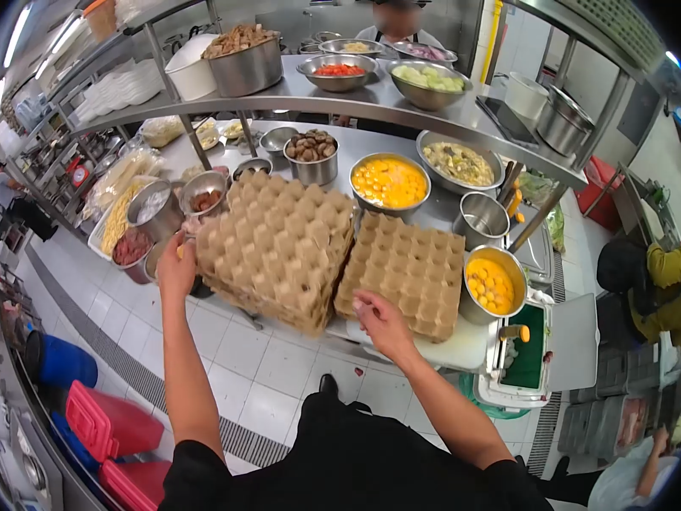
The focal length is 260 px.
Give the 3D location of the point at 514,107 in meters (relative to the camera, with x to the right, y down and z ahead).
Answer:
(0.416, -0.352, 0.445)

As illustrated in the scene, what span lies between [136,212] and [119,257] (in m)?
0.173

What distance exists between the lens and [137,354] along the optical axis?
1.328 meters

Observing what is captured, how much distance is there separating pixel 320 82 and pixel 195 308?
5.383 feet

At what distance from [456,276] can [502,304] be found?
0.166m

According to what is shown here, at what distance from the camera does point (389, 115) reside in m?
0.705

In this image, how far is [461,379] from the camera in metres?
0.837

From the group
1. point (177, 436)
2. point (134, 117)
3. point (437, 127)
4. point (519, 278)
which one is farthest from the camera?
point (134, 117)

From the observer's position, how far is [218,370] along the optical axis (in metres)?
1.386

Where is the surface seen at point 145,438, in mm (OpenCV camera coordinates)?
(-921, 869, 750)

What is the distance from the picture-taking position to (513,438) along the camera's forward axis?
111.7 cm

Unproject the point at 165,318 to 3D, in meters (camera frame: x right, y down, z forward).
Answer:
(-0.290, 0.103, 0.356)

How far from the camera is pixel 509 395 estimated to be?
0.699 metres

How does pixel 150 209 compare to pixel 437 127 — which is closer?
pixel 150 209

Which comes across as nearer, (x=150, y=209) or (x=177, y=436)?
(x=177, y=436)

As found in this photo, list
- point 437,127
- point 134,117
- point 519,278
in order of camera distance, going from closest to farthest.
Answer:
point 519,278, point 437,127, point 134,117

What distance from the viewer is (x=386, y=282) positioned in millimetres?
613

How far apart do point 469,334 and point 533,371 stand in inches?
20.60

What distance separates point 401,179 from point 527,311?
0.830m

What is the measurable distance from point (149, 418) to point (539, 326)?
2.001 m

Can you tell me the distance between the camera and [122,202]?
0.774 meters

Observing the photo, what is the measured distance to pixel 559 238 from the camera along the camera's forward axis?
6.183 ft

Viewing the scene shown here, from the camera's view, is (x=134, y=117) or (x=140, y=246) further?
(x=134, y=117)
